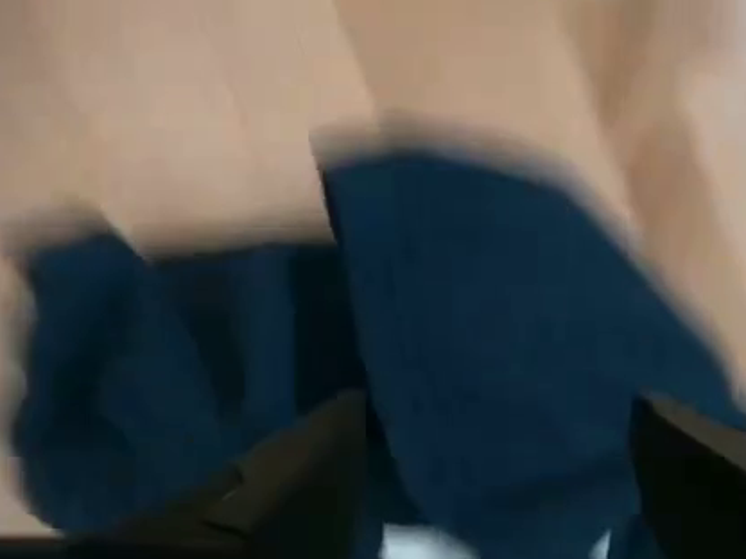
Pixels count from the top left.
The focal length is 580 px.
Say how far the tool tip is from the garment @ (x=207, y=357). Measure in inches. Return JSON.
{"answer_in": 5.2}
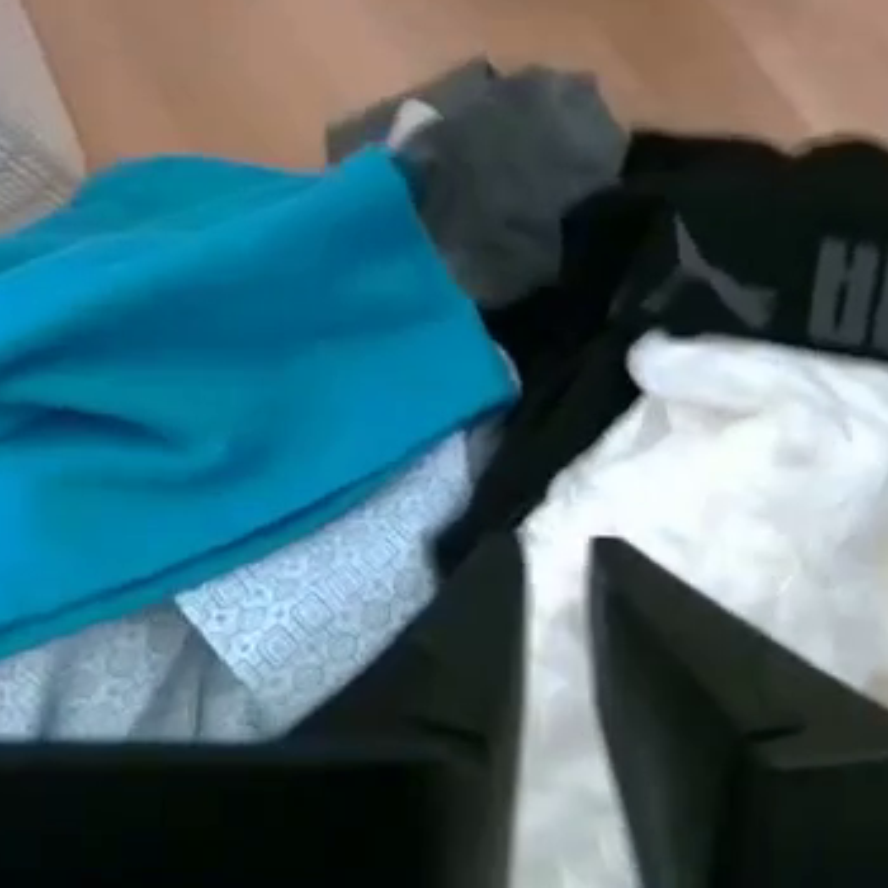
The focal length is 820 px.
Say how far the tool tip is from the garment @ (x=523, y=143). Measure in inches. Return JSON.
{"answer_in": 11.2}
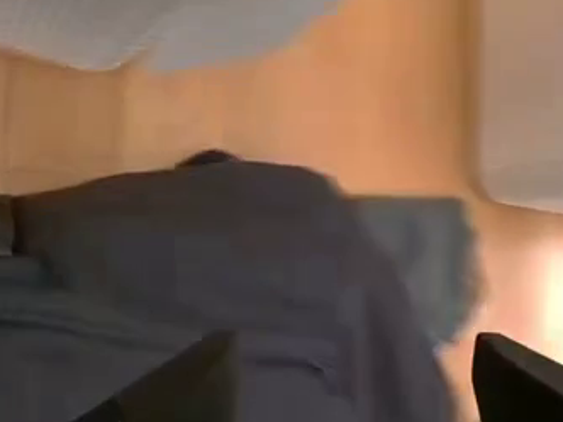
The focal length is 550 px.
Say how far the tool tip is from the garment @ (x=11, y=305). Measure in inches. Return JSON.
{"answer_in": 4.1}
